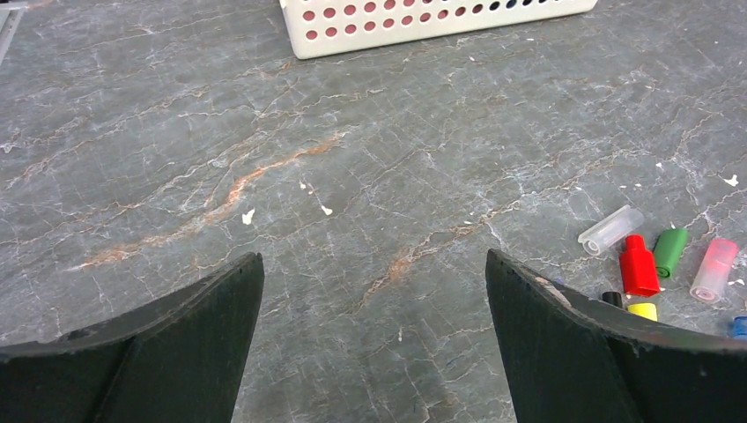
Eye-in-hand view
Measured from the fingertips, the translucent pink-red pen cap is 19cm away.
